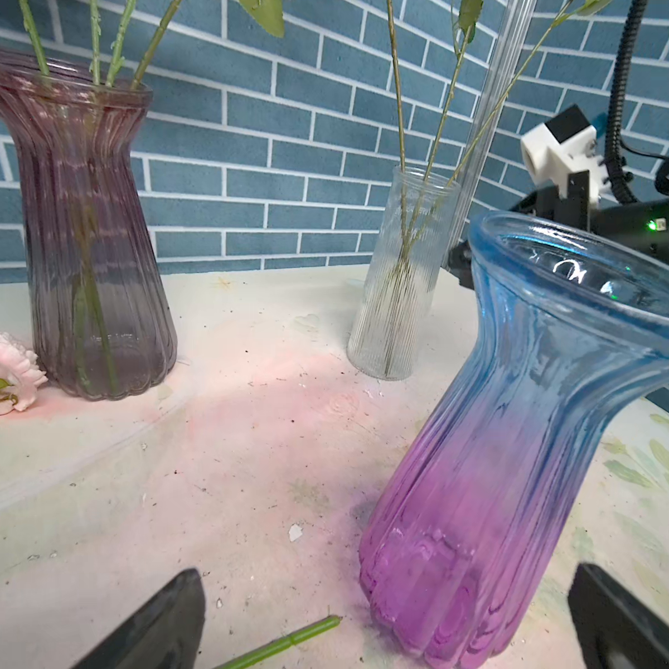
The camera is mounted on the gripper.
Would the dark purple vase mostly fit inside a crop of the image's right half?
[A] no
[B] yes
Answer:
A
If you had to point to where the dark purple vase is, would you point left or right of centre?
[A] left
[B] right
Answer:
A
